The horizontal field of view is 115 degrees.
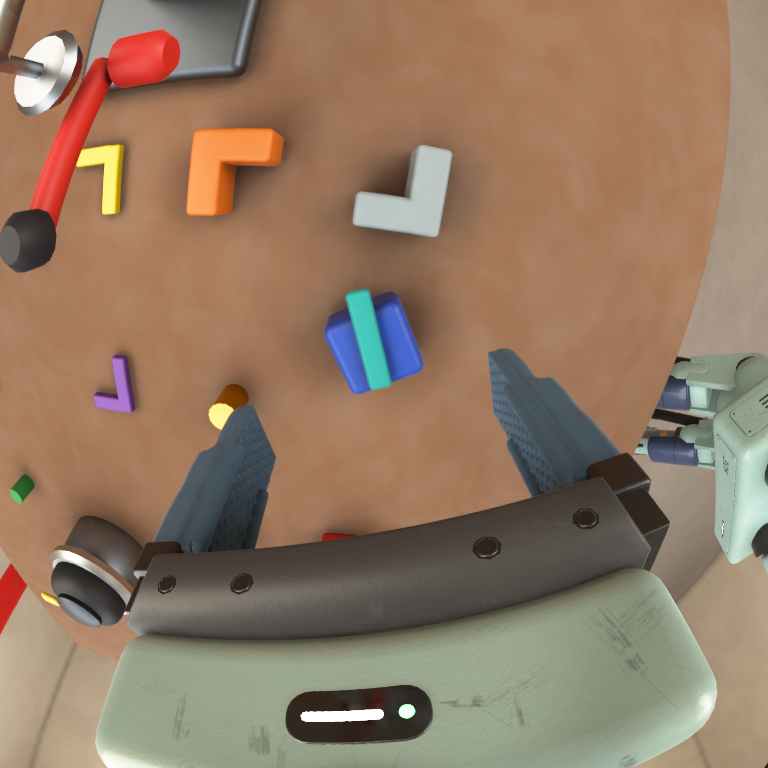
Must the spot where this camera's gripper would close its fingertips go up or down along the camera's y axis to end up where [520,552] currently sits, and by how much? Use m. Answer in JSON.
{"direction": "down", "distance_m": 0.017}

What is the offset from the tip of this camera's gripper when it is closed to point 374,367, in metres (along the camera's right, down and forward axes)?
(-0.002, -0.020, 0.074)

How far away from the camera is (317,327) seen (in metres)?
0.26

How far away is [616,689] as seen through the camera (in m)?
0.03

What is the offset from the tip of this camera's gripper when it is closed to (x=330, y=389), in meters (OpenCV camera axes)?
(-0.035, -0.006, 0.125)

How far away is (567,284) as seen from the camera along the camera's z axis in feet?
0.82

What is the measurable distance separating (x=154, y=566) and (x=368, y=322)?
172mm

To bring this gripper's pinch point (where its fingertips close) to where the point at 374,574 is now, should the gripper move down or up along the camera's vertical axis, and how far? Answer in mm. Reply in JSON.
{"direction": "down", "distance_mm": 21}

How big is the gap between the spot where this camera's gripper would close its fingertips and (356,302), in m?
0.08

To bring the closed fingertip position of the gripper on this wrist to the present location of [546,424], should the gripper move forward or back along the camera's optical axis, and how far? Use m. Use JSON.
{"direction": "back", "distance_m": 0.056}

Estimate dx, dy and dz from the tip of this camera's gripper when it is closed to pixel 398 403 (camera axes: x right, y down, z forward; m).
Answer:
(0.014, 0.005, 0.133)

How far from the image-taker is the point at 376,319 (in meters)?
0.22

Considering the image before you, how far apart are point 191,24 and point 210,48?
0.03m

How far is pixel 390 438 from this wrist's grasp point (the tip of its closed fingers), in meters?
0.15

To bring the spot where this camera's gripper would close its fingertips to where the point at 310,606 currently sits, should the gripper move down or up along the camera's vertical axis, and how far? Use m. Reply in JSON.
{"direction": "down", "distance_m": 0.026}

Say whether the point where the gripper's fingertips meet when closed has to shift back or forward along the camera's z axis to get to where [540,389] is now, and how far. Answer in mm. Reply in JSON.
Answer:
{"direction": "back", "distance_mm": 43}

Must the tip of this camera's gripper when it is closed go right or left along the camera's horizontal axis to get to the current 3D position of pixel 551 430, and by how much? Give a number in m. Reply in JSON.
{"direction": "right", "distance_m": 0.048}

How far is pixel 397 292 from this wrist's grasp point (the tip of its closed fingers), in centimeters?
11.9

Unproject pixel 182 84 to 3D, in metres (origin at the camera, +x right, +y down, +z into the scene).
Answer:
(-0.132, -0.196, 0.173)

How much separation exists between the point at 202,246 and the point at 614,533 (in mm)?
263
